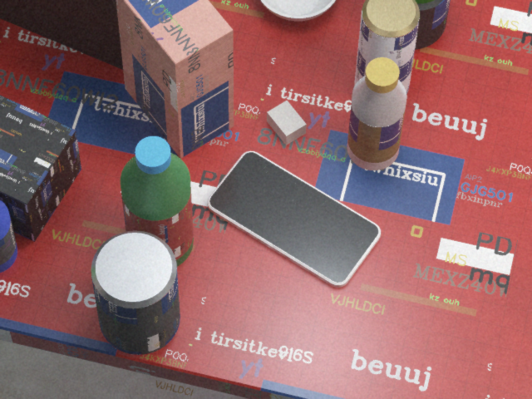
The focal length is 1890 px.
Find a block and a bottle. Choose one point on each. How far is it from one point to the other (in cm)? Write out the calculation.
Block: at (286, 122), depth ≈ 180.6 cm
Bottle: at (376, 115), depth ≈ 171.6 cm
Gap in the image plane ≈ 8.1 cm
Depth gap = 180.6 - 171.6 = 9.0 cm
Straight-line distance = √(gap in the image plane² + depth gap²) = √(8.1² + 9.0²) = 12.1 cm
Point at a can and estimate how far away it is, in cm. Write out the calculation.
Position in the image: (388, 36)
Opposite edges: (359, 39), (414, 47)
Size in pixels = √((414 - 359)² + (47 - 39)²) = 56 px
True size ≈ 5.2 cm
Depth = focal length · true size / size in pixels = 1890 · 5.2 / 56 = 175.5 cm
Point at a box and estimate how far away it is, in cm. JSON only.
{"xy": [179, 68], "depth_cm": 166.6}
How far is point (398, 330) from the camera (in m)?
1.726
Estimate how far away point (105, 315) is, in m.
1.657
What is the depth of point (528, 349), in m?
1.718
